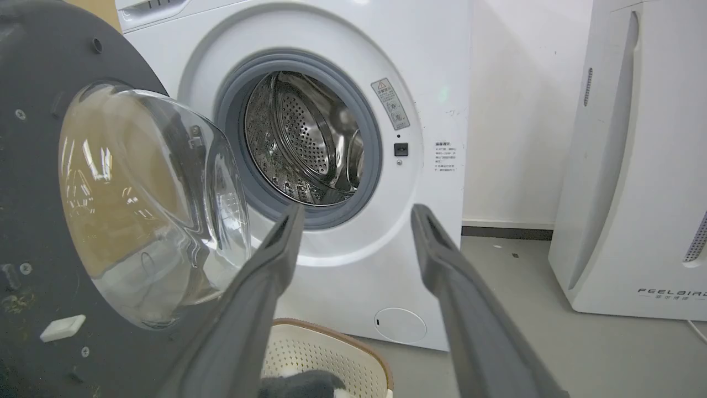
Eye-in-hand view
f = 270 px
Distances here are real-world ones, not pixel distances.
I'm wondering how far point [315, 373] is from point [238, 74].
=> Approximately 548 millimetres
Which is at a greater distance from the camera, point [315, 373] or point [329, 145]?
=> Point [329, 145]
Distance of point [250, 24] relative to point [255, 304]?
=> Approximately 488 millimetres
